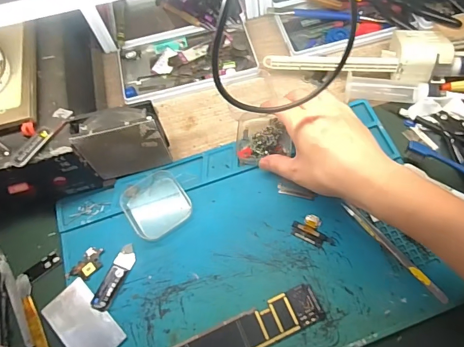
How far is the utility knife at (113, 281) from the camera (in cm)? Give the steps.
Edges: (132, 246), (97, 310)
Real size across the line of sight ≈ 7.3 cm
Size in the image = √((132 - 97)² + (310 - 246)²) = 73 px
Focal length ≈ 370 px
Depth = focal length × real size / size in the image = 370 × 7.3 / 73 = 37.0 cm
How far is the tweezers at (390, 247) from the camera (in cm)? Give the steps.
Edges: (346, 203), (446, 303)
Real size across the line of sight ≈ 14.1 cm
Size in the image = √((446 - 346)² + (303 - 203)²) = 141 px
Depth = focal length × real size / size in the image = 370 × 14.1 / 141 = 37.0 cm
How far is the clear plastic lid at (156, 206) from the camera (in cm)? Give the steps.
Edges: (130, 223), (183, 189)
Real size across the line of sight ≈ 6.9 cm
Size in the image = √((183 - 130)² + (223 - 189)²) = 63 px
Depth = focal length × real size / size in the image = 370 × 6.9 / 63 = 40.5 cm
